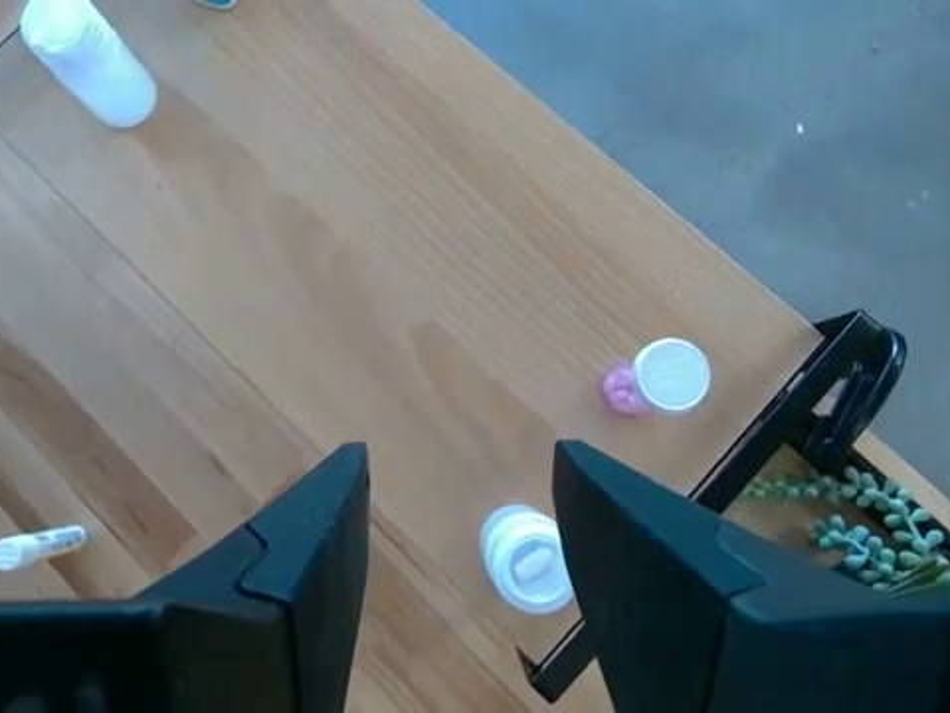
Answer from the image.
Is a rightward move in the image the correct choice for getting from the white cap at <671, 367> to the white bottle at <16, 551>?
no
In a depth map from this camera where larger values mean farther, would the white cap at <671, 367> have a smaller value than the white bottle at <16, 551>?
yes
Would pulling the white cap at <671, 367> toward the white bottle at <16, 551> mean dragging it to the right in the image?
no
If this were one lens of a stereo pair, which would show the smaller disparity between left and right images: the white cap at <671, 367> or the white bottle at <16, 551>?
the white bottle
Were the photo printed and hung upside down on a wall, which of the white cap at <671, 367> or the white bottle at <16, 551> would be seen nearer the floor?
the white cap
